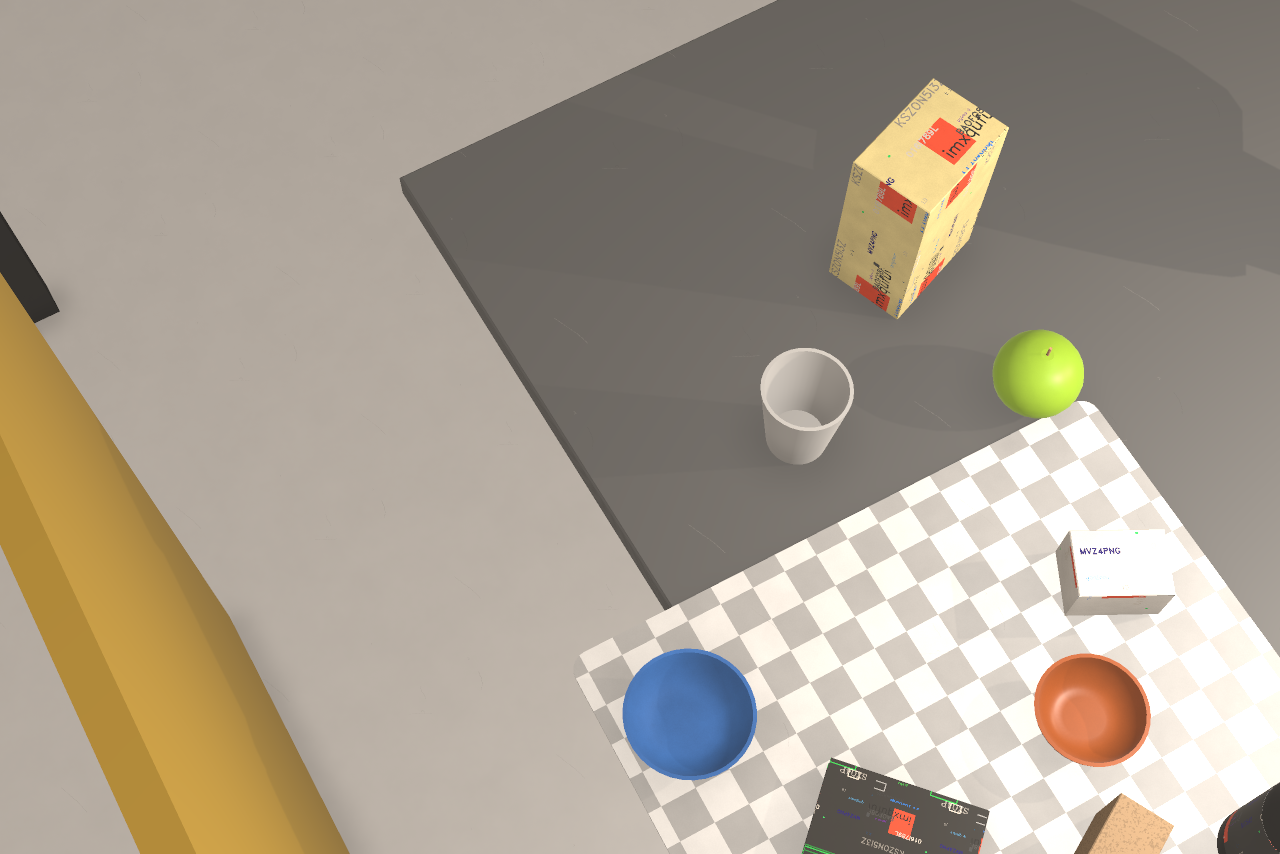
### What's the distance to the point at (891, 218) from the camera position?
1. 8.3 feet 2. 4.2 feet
2

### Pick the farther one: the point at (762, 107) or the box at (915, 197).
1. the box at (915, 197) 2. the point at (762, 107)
2

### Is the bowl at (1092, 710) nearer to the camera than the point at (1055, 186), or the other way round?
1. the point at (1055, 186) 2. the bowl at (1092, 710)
2

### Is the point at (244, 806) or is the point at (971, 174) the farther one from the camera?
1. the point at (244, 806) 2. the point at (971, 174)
2

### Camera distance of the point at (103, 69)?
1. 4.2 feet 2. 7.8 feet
2

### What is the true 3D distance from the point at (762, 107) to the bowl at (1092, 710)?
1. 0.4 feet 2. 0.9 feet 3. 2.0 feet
3

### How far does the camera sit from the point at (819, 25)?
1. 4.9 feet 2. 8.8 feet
1

